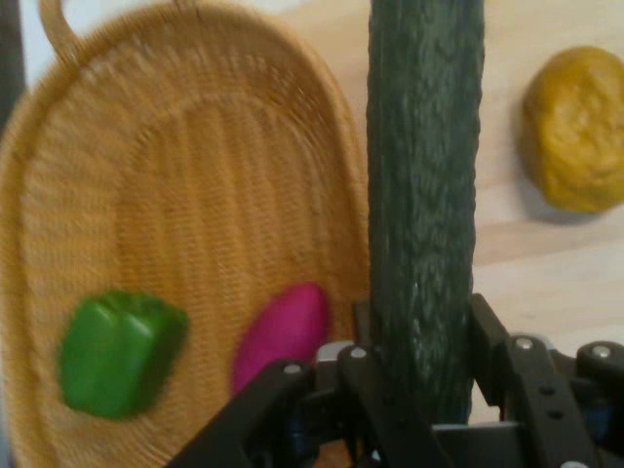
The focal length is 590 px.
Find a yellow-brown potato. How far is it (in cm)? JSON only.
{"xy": [576, 128], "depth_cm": 31.3}
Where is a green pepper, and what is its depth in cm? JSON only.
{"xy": [120, 352], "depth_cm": 35.7}
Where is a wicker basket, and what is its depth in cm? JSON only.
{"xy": [195, 157], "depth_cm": 42.3}
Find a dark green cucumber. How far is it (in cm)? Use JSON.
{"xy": [426, 185], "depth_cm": 15.2}
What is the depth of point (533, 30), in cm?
36.5
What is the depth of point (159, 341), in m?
0.374
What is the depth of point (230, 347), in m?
0.402
